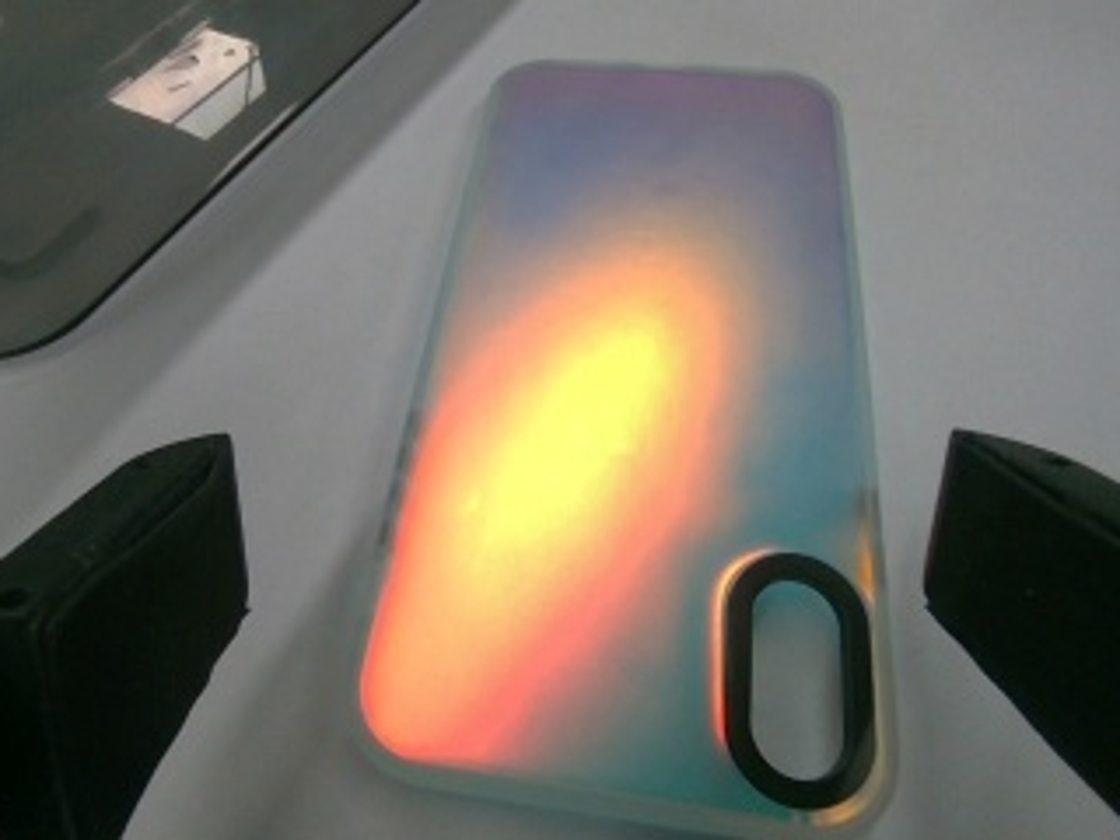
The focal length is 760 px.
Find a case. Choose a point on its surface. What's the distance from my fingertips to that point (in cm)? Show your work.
Where the fingertips would meet: pixel (566, 470), depth ≈ 11.4 cm
Case: pixel (631, 610), depth ≈ 11.5 cm
Ahead = object depth - fingertip depth = 11.5 - 11.4 = 0.1 cm
Right of the fingertips ≈ 1.0 cm
Down from the fingertips ≈ 2.1 cm
Total distance = √(ahead² + right² + down²) = √(0.1² + 1.0² + 2.1²) = 2.3 cm
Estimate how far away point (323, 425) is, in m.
0.134
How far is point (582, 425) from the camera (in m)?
0.129
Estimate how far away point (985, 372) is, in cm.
13.6
